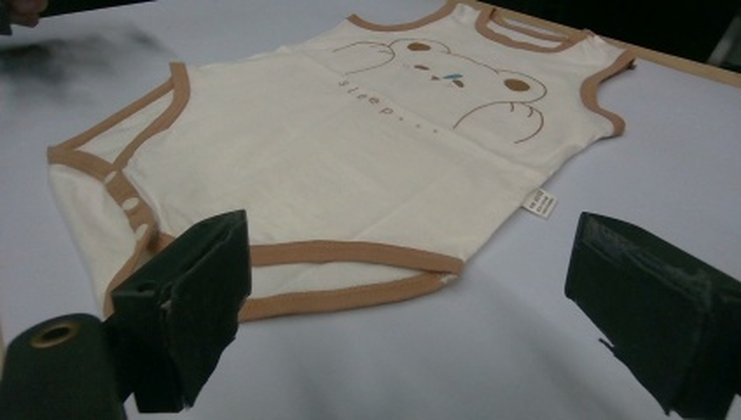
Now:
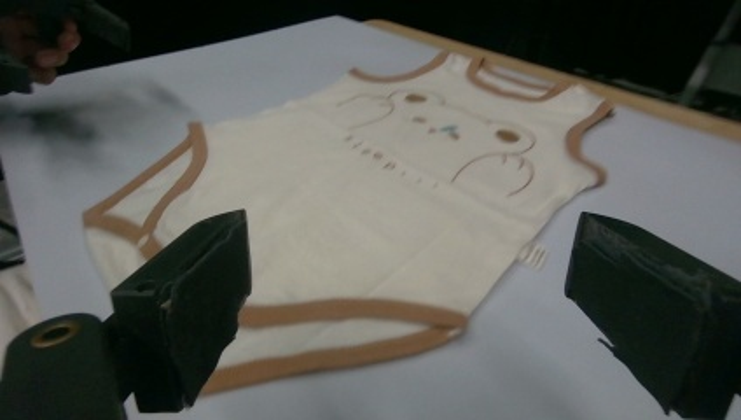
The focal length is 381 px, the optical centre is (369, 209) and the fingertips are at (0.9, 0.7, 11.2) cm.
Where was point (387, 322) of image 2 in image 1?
[374, 266]
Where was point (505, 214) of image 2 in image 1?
[511, 160]
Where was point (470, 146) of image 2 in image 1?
[476, 94]
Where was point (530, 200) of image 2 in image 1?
[539, 148]
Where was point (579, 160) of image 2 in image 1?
[594, 110]
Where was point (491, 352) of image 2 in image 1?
[487, 302]
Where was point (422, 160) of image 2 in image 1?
[422, 106]
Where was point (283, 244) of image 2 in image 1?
[264, 185]
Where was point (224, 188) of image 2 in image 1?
[205, 128]
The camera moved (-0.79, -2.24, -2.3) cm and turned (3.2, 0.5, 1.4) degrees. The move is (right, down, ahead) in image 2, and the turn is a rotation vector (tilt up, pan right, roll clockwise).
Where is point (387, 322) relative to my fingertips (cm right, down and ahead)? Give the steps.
Same point in image 1: (374, 266)
Lens distortion: small
Without the rotation = (374, 266) rotated by (-3.2, -0.5, -1.4) degrees = (372, 288)
Disparity in y = 288 − 322 = -34 px
Pixels from centre = 288 − 209 = 79 px
Depth = (focal length × move down − pixels from centre × move ahead) ÷ disparity = (381 × (-2.24) − 79 × (-2.3)) ÷ (-34) = (-853.44 − (-181.7)) ÷ (-34) = -671.74 ÷ (-34) = 19.8 cm
Right of the camera = (x − centre x) × depth ÷ focal length = (387 − 369) × 19.8 ÷ 381 = 0.9 cm
Down from the camera = (y − centre y) × depth ÷ focal length = (322 − 209) × 19.8 ÷ 381 = 5.9 cm
Offset = (right, down, depth) − fingertips = (0.9, 5.9, 19.8) − (0.9, 0.7, 11.2) = (0.0, 5.2, 8.6) cm
Between the fingers? no
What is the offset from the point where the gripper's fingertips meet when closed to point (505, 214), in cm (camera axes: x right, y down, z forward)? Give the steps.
Same point in image 1: (511, 160)
Lens distortion: small
Without the rotation = (511, 160) rotated by (-3.2, -0.5, -1.4) degrees = (505, 178)
Disparity in y = 178 − 214 = -36 px
Pixels from centre = 178 − 209 = -31 px
Depth = (focal length × move down − pixels from centre × move ahead) ÷ disparity = (381 × (-2.24) − (-31) × (-2.3)) ÷ (-36) = (-853.44 − 71.3) ÷ (-36) = -924.74 ÷ (-36) = 25.7 cm
Right of the camera = (x − centre x) × depth ÷ focal length = (505 − 369) × 25.7 ÷ 381 = 9.2 cm
Down from the camera = (y − centre y) × depth ÷ focal length = (214 − 209) × 25.7 ÷ 381 = 0.3 cm
Offset = (right, down, depth) − fingertips = (9.2, 0.3, 25.7) − (0.9, 0.7, 11.2) = (8.3, -0.4, 14.5) cm
Between the fingers? no
